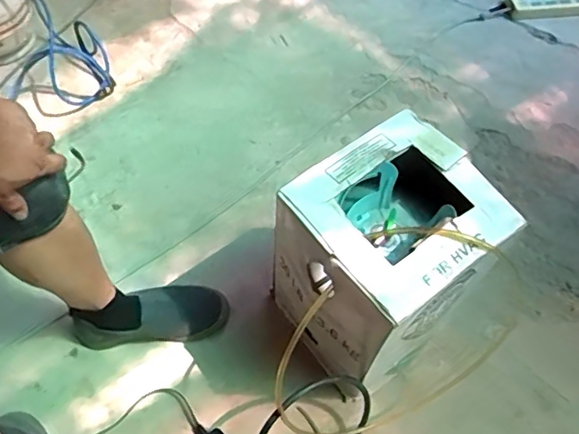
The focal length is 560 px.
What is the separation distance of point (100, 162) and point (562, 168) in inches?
40.75

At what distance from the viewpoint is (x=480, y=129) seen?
1296mm

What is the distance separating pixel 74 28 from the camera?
4.420ft

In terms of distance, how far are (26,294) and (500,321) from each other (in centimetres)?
97.1

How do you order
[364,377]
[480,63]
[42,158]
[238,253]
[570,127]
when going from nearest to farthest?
[42,158] < [364,377] < [238,253] < [570,127] < [480,63]

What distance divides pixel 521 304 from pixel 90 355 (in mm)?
841

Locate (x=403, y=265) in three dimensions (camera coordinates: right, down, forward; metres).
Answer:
(0.143, 0.061, 0.698)

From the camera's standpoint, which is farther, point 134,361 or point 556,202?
point 556,202

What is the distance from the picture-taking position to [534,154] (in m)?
1.27

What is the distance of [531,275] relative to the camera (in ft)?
3.71

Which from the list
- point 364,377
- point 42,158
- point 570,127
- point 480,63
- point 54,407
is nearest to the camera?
point 42,158

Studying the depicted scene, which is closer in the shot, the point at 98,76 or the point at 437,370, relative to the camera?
the point at 437,370

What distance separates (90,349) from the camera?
1.06m

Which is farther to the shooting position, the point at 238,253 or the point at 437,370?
the point at 238,253

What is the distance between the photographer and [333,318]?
2.648ft

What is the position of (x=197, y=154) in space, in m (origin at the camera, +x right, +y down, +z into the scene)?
(-0.209, -0.143, 1.291)

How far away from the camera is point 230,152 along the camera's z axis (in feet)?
4.21

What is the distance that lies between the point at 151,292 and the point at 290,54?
695 mm

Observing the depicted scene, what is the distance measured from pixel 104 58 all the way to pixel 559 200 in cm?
108.2

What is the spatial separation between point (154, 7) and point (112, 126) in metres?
0.38

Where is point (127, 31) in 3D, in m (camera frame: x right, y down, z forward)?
(-0.402, -0.462, 1.419)

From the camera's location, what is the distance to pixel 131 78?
136.7 cm

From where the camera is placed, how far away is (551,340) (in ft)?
3.53
